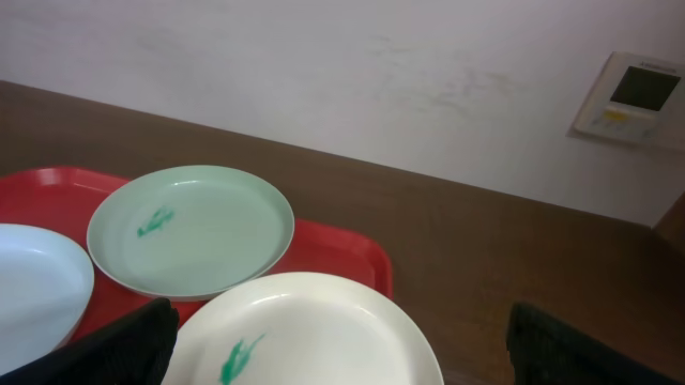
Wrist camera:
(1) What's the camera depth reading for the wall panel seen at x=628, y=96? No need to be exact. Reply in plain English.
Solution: The wall panel seen at x=628, y=96 lies at roughly 536 millimeters from the camera.
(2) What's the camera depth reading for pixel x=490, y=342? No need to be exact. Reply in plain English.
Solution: Pixel x=490, y=342 lies at roughly 324 millimeters from the camera.
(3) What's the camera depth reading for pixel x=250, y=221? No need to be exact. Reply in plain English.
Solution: Pixel x=250, y=221 lies at roughly 388 millimeters from the camera.
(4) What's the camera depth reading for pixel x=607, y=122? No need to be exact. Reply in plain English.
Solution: Pixel x=607, y=122 lies at roughly 558 millimeters from the camera.
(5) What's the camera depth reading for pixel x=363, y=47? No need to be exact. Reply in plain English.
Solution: Pixel x=363, y=47 lies at roughly 545 millimeters from the camera.
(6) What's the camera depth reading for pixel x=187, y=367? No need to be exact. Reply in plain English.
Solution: Pixel x=187, y=367 lies at roughly 232 millimeters from the camera.
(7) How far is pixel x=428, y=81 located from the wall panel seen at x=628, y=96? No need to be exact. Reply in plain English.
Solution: The actual distance between pixel x=428, y=81 and the wall panel seen at x=628, y=96 is close to 310 millimeters.
